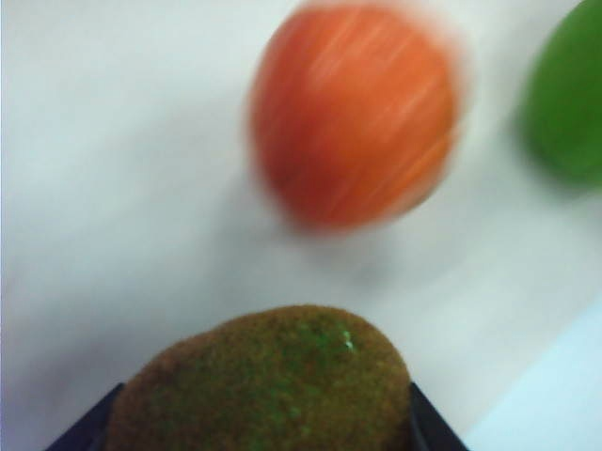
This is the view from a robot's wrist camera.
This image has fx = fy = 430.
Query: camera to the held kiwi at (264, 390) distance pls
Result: 8.4 centimetres
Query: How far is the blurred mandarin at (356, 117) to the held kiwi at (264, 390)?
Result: 7.0 centimetres
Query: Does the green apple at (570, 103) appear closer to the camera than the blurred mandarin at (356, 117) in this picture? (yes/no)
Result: No
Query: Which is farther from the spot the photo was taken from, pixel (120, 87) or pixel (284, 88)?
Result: Pixel (120, 87)
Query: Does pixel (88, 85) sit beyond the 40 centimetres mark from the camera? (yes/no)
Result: No
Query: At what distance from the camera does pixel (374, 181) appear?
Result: 12.5 centimetres
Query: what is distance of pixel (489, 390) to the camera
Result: 16.7 centimetres
